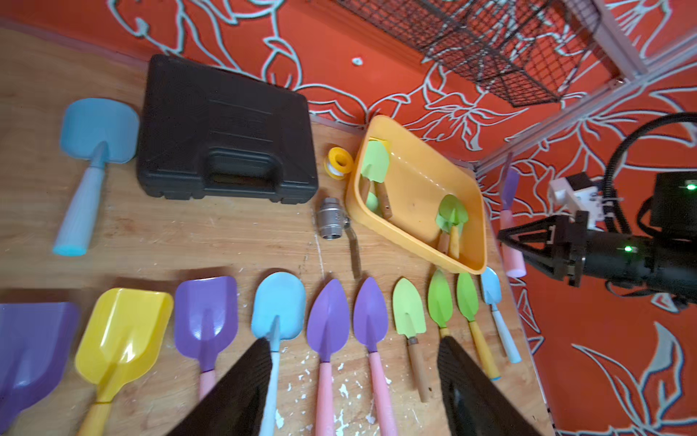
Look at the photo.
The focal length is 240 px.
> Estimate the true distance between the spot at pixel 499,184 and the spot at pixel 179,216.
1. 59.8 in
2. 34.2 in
2
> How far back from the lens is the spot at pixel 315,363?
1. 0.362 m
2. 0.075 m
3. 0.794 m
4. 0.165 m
1
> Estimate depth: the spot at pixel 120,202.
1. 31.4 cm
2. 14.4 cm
1
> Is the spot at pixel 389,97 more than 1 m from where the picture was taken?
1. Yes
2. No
2
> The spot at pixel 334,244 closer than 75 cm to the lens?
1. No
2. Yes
2
